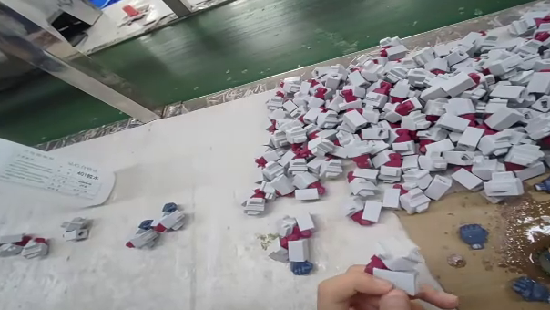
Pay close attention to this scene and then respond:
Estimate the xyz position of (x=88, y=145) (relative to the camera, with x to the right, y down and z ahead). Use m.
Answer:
(-0.336, -0.024, 0.566)

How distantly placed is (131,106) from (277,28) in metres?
4.810

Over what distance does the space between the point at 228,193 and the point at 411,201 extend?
214mm

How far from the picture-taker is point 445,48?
31.9 centimetres

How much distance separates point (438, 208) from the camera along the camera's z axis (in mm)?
241

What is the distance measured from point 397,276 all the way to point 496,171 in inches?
5.68

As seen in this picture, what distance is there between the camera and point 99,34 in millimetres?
945

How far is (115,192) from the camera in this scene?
45.3 cm

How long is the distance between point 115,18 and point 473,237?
4.010ft

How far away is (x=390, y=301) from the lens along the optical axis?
0.149 m

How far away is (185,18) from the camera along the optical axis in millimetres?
744

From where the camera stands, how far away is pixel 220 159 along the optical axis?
0.402 meters

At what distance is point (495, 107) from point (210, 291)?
1.178 ft

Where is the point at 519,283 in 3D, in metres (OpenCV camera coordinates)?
(0.173, 0.120, 0.185)

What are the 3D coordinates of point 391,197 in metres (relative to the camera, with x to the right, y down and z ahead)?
(0.108, 0.052, 0.256)

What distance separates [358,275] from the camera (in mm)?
158

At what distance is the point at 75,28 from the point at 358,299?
1.368 m

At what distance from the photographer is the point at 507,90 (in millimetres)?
238
